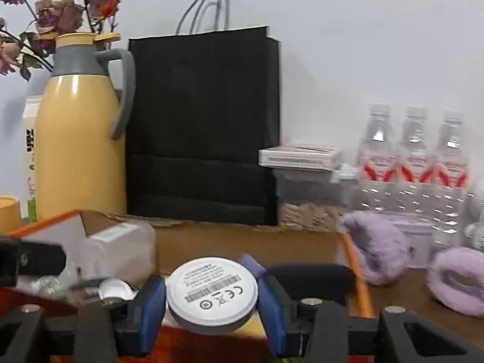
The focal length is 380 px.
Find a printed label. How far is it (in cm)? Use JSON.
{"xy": [214, 291], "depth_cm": 13.9}
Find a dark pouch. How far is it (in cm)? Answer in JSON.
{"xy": [313, 275], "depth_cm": 24.5}
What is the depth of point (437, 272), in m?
0.362
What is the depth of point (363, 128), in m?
0.594
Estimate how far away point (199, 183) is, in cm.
58.7
